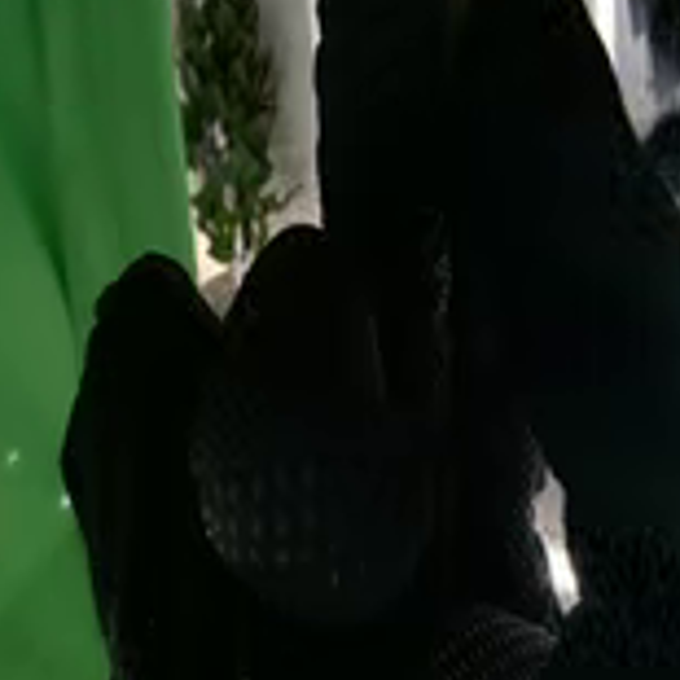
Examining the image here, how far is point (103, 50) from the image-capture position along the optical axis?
1.220 m

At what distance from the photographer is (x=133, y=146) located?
4.154ft

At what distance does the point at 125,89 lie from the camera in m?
1.249

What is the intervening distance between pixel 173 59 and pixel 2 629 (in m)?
0.875

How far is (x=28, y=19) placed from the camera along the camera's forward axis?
112.5cm

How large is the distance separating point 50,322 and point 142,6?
505mm

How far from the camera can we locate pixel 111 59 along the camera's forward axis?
1.231 metres

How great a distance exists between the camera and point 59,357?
120.0 cm

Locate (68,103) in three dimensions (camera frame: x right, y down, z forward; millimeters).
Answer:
(-665, -326, 1187)

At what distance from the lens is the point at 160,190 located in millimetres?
1303

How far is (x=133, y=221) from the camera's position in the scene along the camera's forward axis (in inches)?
50.41

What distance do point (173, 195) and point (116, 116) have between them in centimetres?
17.7

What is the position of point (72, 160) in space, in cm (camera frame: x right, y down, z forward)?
(-65.8, -24.9, 119.7)

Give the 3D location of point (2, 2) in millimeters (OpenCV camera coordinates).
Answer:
(-760, -428, 1083)

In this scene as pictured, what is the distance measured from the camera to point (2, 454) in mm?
1105
